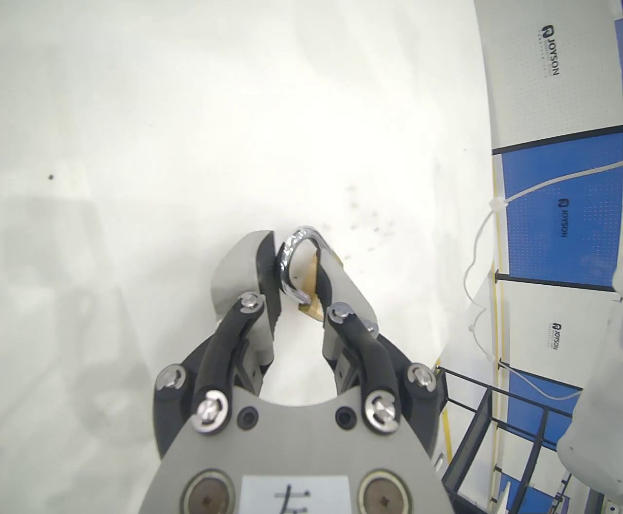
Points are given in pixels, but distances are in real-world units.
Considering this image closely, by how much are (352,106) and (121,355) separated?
21.4 centimetres

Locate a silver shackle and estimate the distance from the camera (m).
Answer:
[286,257], 0.108 m

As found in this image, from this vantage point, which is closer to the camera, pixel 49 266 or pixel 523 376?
pixel 49 266

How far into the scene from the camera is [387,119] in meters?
0.203

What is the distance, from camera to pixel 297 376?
0.172 m

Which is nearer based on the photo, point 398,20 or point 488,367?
point 398,20

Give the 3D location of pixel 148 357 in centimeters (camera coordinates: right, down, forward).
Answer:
(-7.5, 4.8, 11.0)

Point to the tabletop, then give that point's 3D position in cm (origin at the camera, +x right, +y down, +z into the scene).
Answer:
(195, 121), at (-5.2, -6.6, 11.1)

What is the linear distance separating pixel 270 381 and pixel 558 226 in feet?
10.214

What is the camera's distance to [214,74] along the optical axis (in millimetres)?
113

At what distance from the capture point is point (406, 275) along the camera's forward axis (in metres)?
0.256

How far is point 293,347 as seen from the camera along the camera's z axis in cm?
16.6

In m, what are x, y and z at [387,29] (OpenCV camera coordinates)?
(0.075, -0.201, 0.193)

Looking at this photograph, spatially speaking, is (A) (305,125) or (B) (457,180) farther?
(B) (457,180)

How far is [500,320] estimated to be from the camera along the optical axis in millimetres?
3094

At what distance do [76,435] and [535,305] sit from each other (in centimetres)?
396.1

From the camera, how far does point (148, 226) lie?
104 millimetres

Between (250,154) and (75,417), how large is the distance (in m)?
0.152

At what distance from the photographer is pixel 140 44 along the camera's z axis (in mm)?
94
